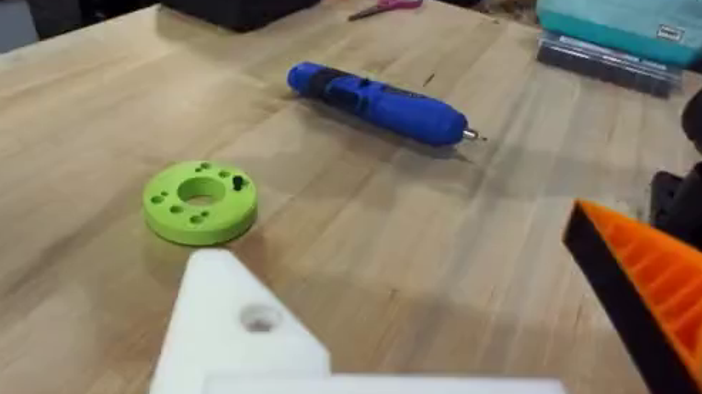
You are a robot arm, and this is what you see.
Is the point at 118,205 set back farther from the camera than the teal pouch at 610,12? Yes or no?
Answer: no
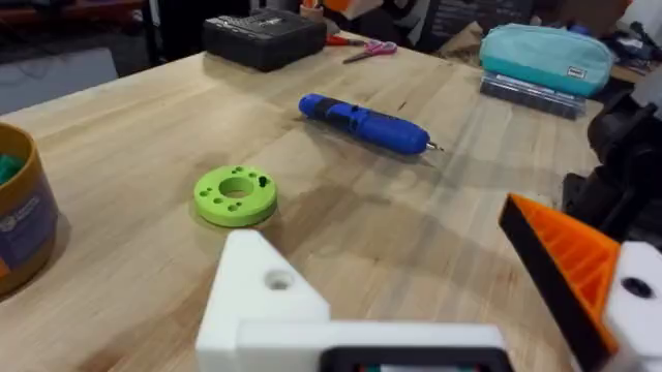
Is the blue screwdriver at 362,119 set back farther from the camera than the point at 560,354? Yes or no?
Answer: yes
